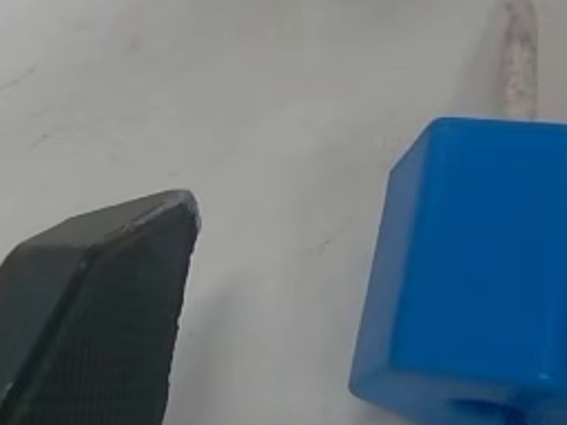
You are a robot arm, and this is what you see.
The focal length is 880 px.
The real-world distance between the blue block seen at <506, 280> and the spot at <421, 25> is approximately 62 millimetres.
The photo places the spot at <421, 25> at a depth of 136 millimetres.
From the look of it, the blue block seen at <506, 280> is 86 millimetres from the camera.
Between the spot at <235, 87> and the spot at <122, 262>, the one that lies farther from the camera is the spot at <235, 87>.
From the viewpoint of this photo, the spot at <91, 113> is 147 millimetres away.
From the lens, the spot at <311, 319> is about 117 millimetres away.
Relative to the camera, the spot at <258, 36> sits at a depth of 145 millimetres.
